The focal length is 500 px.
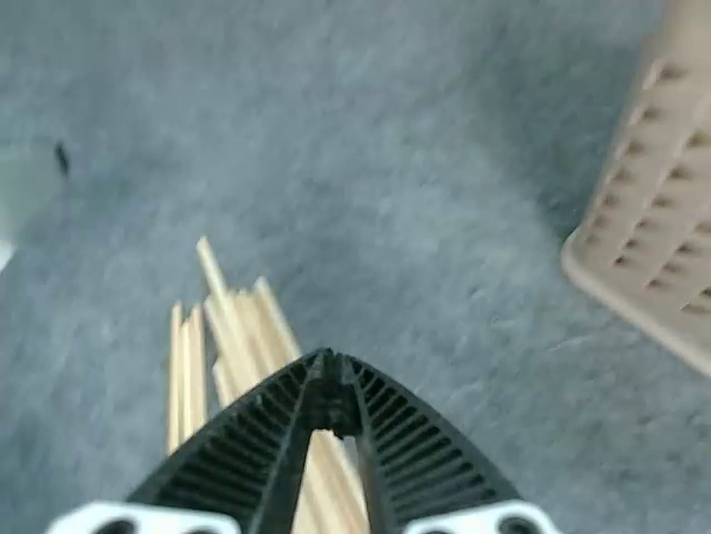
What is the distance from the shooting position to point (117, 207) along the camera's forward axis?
0.990 ft

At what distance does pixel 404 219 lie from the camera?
271mm

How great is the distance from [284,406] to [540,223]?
19.3 cm

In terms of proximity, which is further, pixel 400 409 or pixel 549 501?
pixel 549 501

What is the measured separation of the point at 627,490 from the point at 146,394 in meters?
0.219

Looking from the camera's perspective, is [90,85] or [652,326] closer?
[652,326]

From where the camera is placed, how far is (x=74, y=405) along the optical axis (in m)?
0.249

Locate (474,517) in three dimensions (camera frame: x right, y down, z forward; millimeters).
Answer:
(16, 37, 74)

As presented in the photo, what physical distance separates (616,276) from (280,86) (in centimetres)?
23.3

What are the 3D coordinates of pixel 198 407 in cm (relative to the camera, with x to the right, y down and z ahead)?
(-8.1, 6.6, 23.8)

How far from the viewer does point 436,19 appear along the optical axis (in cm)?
33.9

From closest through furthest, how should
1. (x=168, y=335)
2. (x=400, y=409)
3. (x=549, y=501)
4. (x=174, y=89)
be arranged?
(x=400, y=409) < (x=549, y=501) < (x=168, y=335) < (x=174, y=89)

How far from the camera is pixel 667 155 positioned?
15.3 cm

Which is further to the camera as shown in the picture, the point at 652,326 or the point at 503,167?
the point at 503,167

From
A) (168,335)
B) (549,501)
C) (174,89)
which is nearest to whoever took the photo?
(549,501)

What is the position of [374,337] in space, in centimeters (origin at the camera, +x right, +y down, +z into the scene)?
(0.3, 3.4, 24.4)

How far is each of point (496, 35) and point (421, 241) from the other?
159 mm

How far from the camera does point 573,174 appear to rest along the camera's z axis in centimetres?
27.0

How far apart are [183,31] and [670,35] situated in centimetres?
34.4

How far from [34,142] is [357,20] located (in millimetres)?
234

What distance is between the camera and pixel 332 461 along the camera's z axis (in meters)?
0.216

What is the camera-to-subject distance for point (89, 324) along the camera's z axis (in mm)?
269

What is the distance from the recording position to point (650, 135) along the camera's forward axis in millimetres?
153
